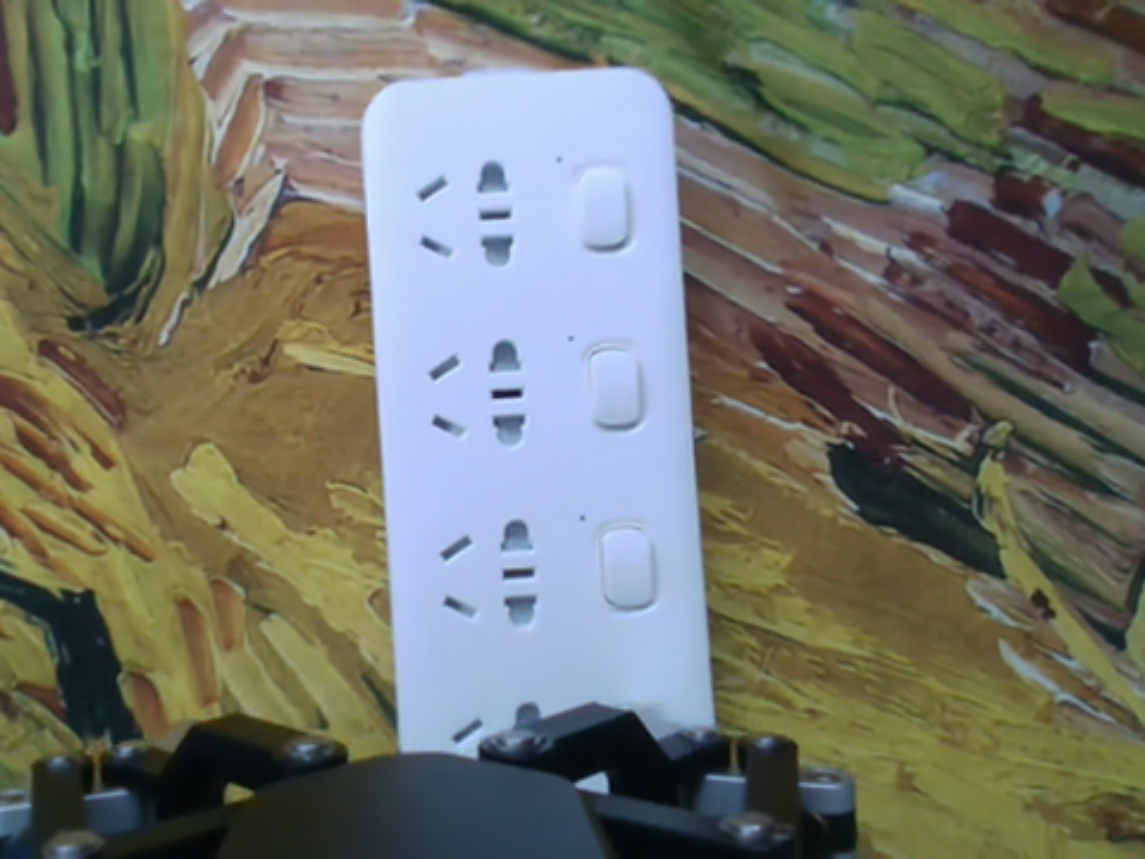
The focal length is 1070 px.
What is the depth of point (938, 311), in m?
0.28
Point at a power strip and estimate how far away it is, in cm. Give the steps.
Pixel: (523, 409)
Edges: (378, 420), (690, 398)
Apparent size = √((690 - 378)² + (420 - 398)²) = 313 px
Real size ≈ 7.3 cm
Distance = focal length × real size / apparent size = 1070 × 7.3 / 313 = 25.0 cm
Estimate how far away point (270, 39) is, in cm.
27.6
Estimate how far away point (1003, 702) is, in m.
0.28
